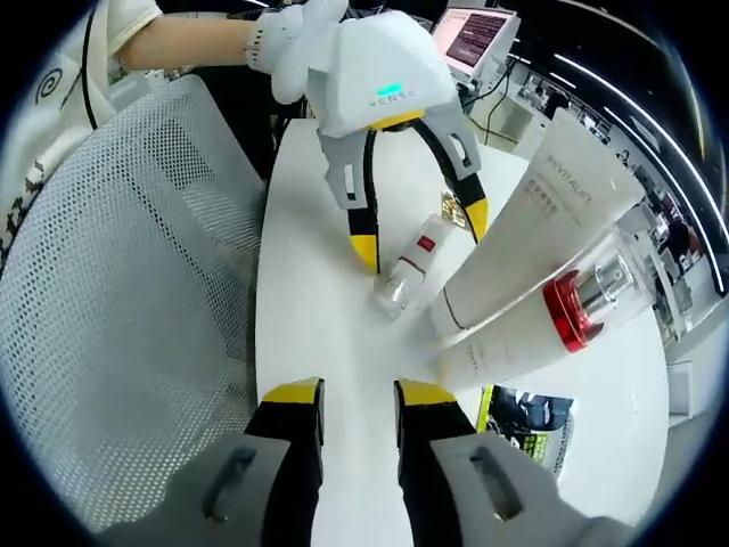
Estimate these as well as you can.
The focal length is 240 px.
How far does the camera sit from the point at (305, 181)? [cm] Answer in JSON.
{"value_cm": 27.8}
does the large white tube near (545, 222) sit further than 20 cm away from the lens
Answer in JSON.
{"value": false}
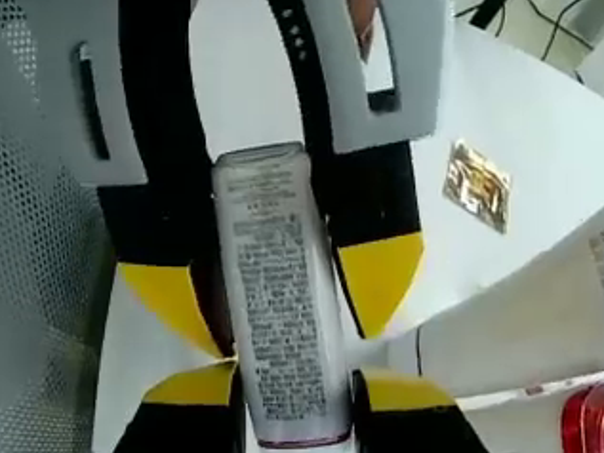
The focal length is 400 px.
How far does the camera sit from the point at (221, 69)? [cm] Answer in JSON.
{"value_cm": 27.4}
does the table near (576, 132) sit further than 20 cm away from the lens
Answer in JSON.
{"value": true}
